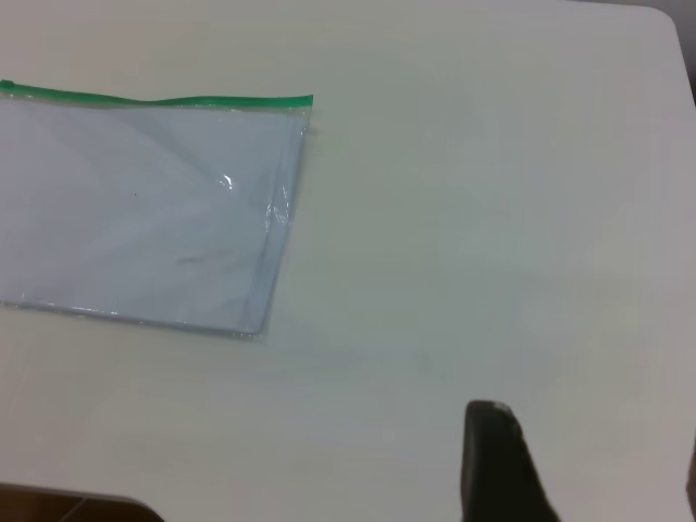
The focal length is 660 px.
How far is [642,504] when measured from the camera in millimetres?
451

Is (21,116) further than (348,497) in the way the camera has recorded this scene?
Yes

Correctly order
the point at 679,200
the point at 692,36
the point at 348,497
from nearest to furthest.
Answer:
the point at 348,497 → the point at 679,200 → the point at 692,36

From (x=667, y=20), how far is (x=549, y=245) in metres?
0.333

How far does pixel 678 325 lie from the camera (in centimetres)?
51.9

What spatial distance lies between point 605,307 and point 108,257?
1.336ft

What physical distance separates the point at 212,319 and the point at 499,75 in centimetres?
37.6

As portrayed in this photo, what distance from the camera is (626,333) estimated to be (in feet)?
1.690

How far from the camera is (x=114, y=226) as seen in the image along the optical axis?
574 mm

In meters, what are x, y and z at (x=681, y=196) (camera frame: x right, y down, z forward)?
(0.297, -0.062, 0.584)

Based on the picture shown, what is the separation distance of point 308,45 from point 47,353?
39.6cm

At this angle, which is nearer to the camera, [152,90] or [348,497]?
[348,497]

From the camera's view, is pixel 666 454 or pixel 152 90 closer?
pixel 666 454

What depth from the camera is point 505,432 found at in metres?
0.110

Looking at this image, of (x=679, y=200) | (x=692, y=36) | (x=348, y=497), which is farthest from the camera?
(x=692, y=36)

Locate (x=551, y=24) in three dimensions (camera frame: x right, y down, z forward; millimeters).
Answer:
(221, -256, 705)

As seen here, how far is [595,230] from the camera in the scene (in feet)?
1.858

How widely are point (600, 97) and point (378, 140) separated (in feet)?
0.732

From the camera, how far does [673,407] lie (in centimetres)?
48.4

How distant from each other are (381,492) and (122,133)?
0.405m

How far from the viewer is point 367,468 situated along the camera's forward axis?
46.3 cm

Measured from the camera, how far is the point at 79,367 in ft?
1.659

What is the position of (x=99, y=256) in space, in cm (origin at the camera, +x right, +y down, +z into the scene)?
(-20.3, -0.9, 55.8)
